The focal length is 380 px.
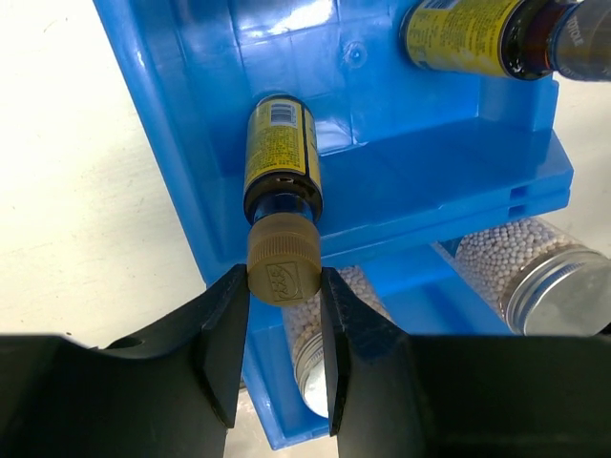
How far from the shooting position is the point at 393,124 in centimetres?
27.9

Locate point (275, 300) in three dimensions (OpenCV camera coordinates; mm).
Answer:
(-9, 26, 143)

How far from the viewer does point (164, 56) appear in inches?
6.42

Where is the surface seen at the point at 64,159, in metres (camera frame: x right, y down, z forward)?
(-0.158, -0.049, 0.251)

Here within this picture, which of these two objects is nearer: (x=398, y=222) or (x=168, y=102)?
(x=168, y=102)

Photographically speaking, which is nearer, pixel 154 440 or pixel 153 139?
pixel 154 440

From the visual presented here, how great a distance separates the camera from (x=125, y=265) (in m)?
0.297

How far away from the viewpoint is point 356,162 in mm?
259

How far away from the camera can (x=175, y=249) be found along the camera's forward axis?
299 millimetres

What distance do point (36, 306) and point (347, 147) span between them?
0.277 meters

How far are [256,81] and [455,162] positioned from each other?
5.46 inches

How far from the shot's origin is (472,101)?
0.282 meters

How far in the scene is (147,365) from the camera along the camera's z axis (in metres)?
0.055

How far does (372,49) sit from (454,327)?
0.750 ft

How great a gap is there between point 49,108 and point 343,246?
0.205m

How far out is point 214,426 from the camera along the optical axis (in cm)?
9.6

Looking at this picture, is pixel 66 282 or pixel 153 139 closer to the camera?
pixel 153 139
